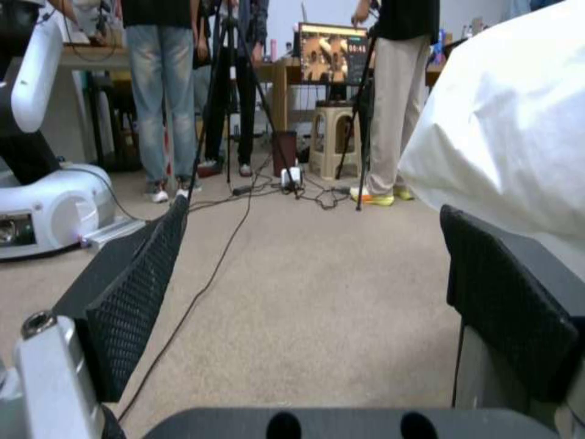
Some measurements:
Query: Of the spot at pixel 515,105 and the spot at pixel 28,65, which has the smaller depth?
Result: The spot at pixel 515,105.
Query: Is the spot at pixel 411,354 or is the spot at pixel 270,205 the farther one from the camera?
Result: The spot at pixel 270,205.
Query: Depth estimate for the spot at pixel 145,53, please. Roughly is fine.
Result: Approx. 151 centimeters.
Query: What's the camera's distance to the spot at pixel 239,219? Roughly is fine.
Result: Approx. 152 centimeters.
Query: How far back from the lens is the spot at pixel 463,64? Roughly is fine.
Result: Approx. 41 centimeters.
